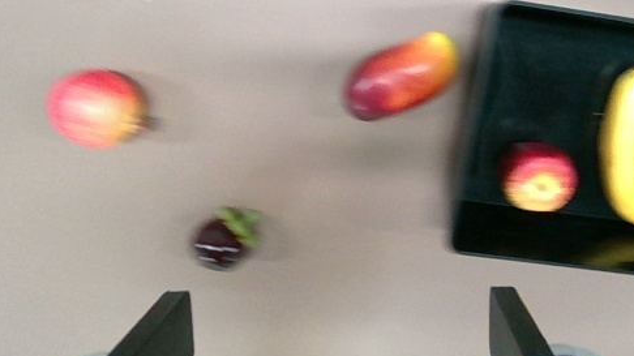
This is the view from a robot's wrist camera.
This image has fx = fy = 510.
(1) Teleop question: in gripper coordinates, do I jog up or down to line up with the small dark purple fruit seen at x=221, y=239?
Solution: Move down.
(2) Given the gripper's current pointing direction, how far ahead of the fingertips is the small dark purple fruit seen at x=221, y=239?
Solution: 36.5 cm forward.
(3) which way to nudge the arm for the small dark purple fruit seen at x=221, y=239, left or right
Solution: Left, as far as I can tell.
